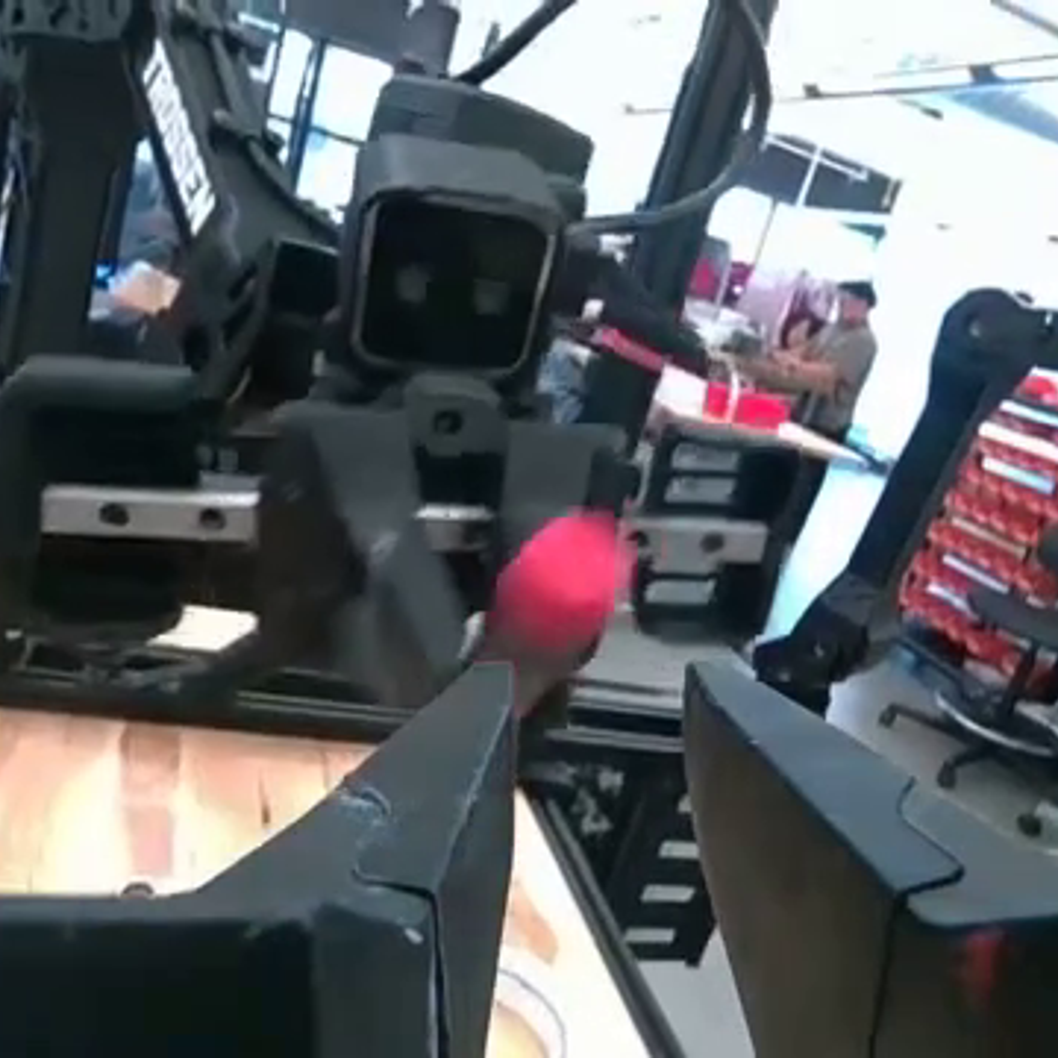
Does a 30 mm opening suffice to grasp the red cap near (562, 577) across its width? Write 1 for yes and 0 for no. 1
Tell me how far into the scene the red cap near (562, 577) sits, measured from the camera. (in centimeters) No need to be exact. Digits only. 12
